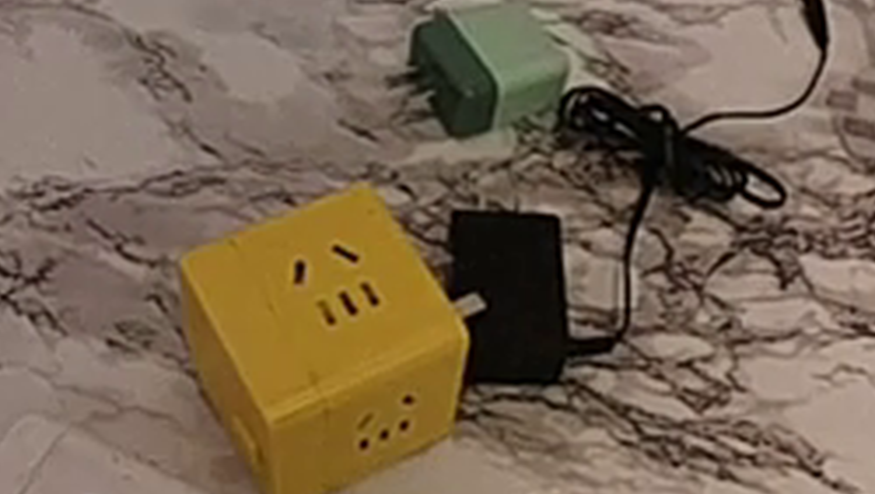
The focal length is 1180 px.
Operator: If the yellow cube socket were nudged slightly to the right from the camera's view, would the yellow cube socket and the black adapter seen at (519, 289) end up further apart or closer together?
Robot: closer together
Operator: Pushing a blind up over this picture from the bottom, which disappears first: the yellow cube socket or the green adapter seen at (495, 71)?
Robot: the yellow cube socket
Operator: If fog creeps into the image from the bottom edge, which of the yellow cube socket or the green adapter seen at (495, 71) is swallowed first?
Robot: the yellow cube socket
Operator: Moving from the green adapter seen at (495, 71) to the yellow cube socket, does the horizontal pixel coordinate increase?
Robot: no
